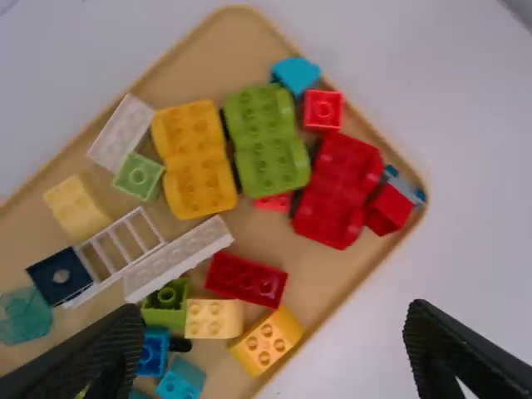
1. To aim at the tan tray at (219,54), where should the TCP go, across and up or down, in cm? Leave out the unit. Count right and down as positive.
(-5.0, -6.4)
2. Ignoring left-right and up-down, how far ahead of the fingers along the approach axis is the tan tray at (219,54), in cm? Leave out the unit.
26.2
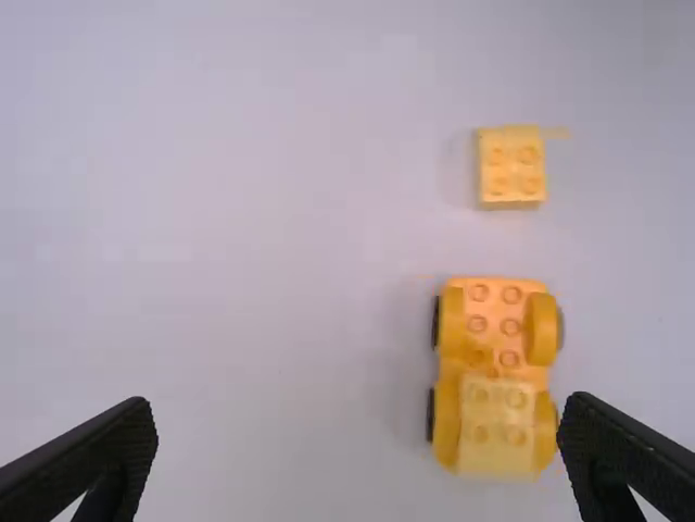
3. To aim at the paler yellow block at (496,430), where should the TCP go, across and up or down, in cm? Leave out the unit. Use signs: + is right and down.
(6.2, 7.5)
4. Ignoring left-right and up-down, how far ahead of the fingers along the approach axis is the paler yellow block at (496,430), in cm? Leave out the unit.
6.6
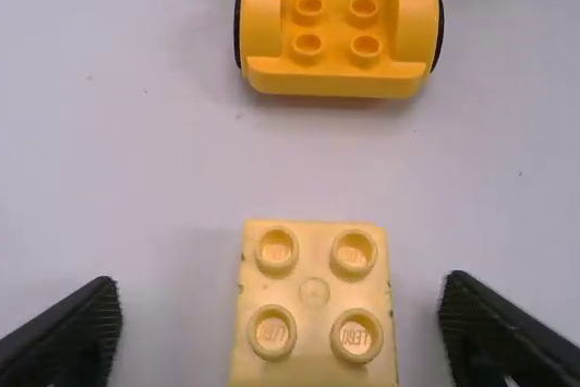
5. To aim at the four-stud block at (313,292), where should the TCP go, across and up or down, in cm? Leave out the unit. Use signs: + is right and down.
(0.6, -0.9)
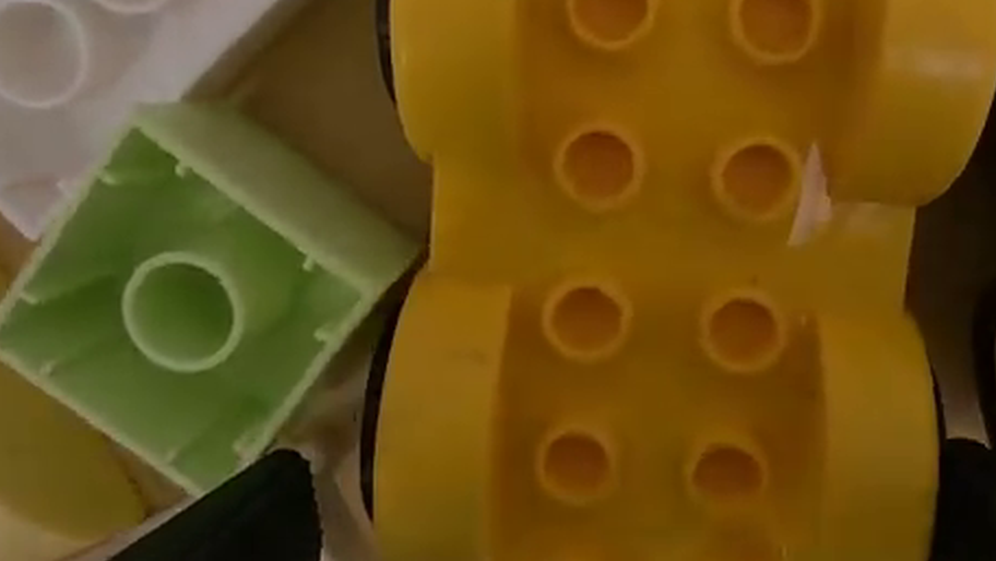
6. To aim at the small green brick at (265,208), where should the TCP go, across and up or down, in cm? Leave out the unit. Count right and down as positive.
(-3.8, -3.1)
